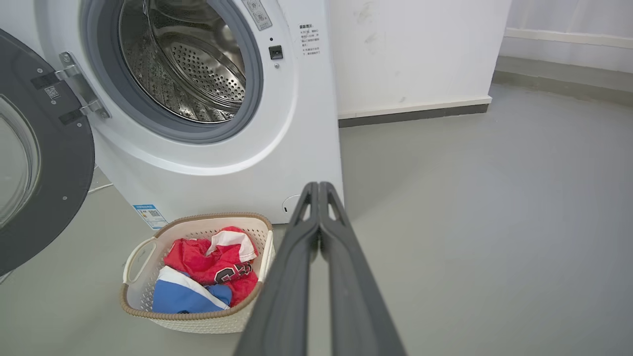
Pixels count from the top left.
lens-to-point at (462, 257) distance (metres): 0.59
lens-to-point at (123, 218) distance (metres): 0.90
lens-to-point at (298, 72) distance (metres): 0.44
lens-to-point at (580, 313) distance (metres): 0.46
